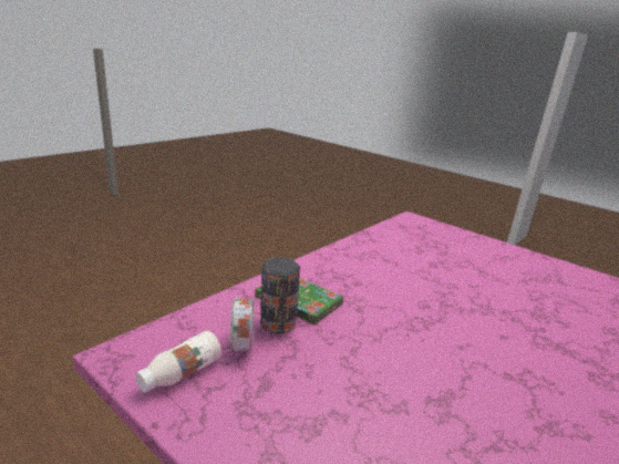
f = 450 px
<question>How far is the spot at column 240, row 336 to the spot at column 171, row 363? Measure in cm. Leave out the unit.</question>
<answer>11.3</answer>
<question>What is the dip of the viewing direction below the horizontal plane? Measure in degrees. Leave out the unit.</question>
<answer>23</answer>
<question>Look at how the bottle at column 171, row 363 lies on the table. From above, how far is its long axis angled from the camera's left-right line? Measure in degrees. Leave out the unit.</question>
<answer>50</answer>
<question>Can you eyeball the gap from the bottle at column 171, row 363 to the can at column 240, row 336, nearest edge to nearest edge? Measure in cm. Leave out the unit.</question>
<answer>1.7</answer>
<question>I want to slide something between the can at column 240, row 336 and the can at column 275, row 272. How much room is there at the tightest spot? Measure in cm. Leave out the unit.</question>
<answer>1.7</answer>
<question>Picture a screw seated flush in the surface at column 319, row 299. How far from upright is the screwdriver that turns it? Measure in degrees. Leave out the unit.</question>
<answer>0</answer>
